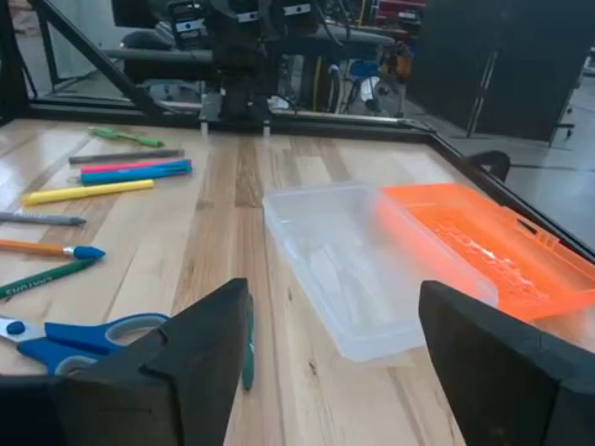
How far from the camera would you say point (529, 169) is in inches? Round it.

136 inches from the camera.

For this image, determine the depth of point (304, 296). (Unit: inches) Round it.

Approximately 13 inches.

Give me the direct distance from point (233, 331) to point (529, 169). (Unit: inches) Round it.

About 155 inches apart.

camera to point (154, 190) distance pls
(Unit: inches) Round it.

About 19 inches from the camera.

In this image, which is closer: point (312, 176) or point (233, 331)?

Point (233, 331), it seems.

